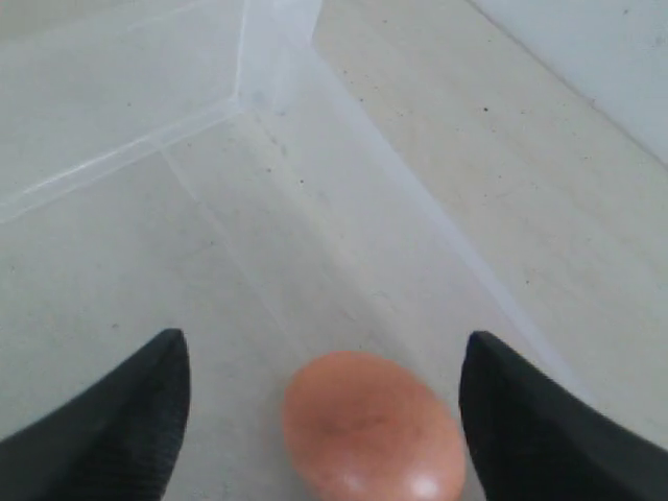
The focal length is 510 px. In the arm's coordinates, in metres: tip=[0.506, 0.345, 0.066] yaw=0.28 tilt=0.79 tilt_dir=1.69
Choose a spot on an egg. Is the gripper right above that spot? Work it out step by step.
Egg: pixel (373, 426)
Spot straight below the gripper: (312, 380)
Error right in the picture ≈ 0.015 m
Error up in the picture ≈ -0.012 m
Picture right, in the arm's axes = (cos(yaw), sin(yaw)) = (cos(0.28), sin(0.28)) = (0.961, 0.276)
Picture up, in the arm's axes = (-sin(yaw), cos(yaw)) = (-0.276, 0.961)
Move = error right × picture right + error up × picture up = 0.015 × (0.961, 0.276) + (-0.012) × (-0.276, 0.961) = (0.018, -0.007) m
Goal = tip + move = (0.506, 0.345) + (0.018, -0.007) = (0.524, 0.338) m
Length of the move = √(0.018² + (-0.007)²) = 0.019 m
Lined up (within 0.02 m)? 0.019 < 0.02, so yes
